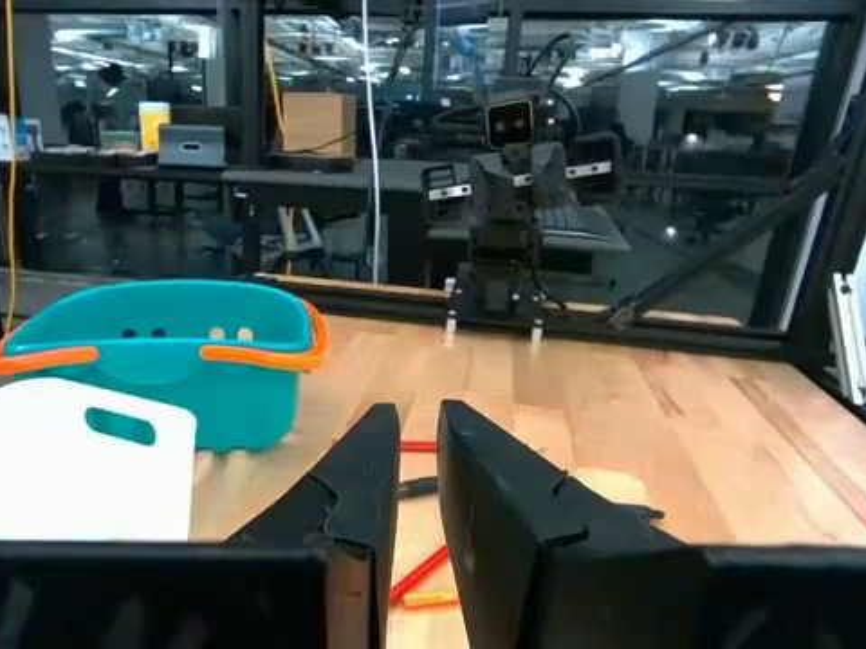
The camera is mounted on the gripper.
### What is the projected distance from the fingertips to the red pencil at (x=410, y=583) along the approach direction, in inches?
Approx. 6.5 inches

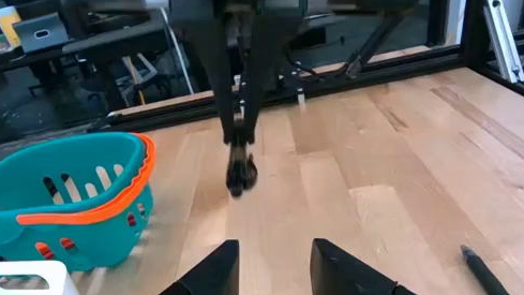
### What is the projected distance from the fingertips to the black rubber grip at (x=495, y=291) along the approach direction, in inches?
Approx. 4.6 inches

